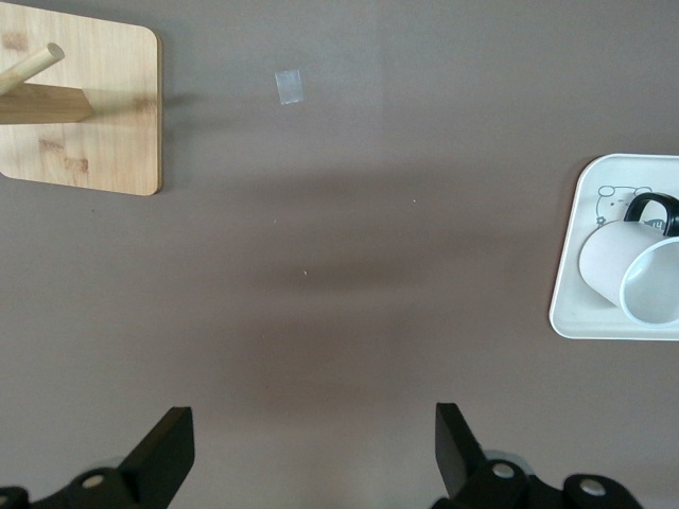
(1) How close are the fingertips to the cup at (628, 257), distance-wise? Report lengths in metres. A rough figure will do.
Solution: about 0.37 meters
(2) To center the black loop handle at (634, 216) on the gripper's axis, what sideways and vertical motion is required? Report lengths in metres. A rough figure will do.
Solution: right 0.32 meters and up 0.08 meters
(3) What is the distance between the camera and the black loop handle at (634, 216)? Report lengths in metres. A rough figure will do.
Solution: about 0.44 meters
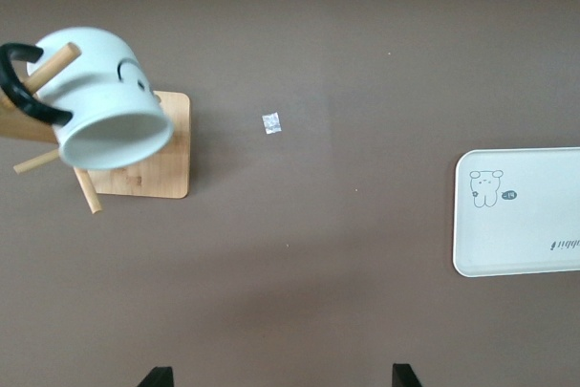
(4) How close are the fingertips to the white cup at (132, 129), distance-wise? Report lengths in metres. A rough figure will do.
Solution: about 0.27 meters
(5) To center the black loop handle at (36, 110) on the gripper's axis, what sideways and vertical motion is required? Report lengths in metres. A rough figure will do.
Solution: left 0.18 meters and up 0.14 meters
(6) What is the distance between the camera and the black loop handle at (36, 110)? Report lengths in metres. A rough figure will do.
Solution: about 0.25 meters
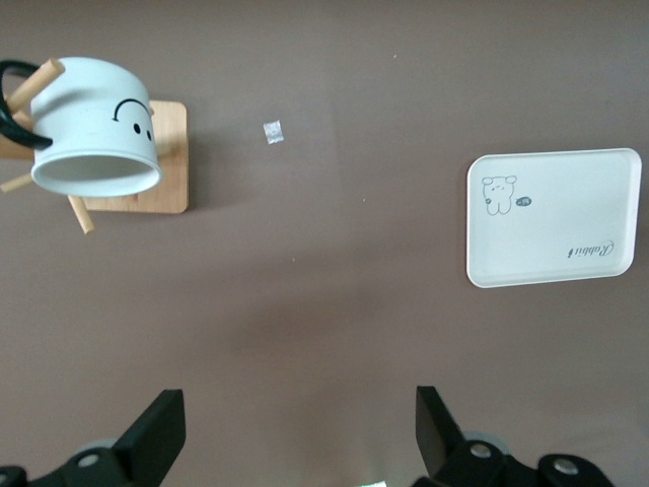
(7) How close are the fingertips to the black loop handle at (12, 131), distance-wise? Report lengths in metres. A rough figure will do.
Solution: about 0.27 meters
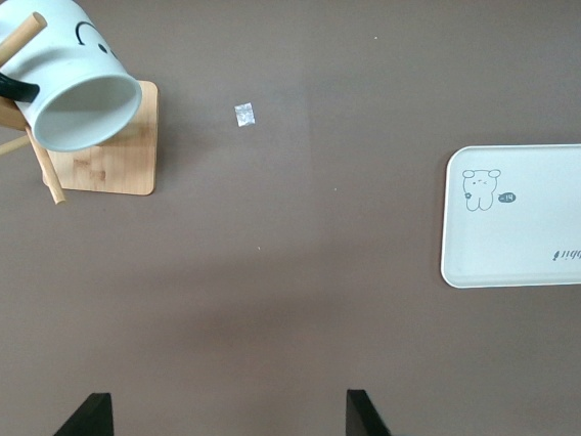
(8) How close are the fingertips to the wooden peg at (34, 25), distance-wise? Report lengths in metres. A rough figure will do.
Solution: about 0.25 meters
